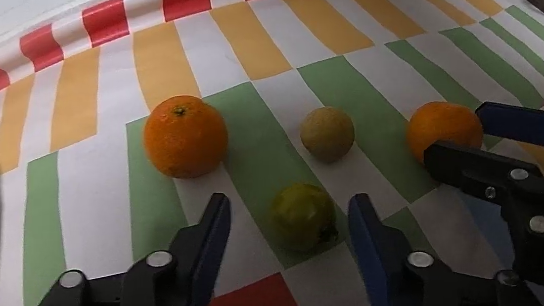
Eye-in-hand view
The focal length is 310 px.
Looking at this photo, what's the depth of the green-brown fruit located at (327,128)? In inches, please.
5.9 in
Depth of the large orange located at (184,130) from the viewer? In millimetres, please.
134 mm
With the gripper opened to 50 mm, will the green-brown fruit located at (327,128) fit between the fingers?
yes
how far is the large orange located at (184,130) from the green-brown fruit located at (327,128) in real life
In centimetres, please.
6.7 cm
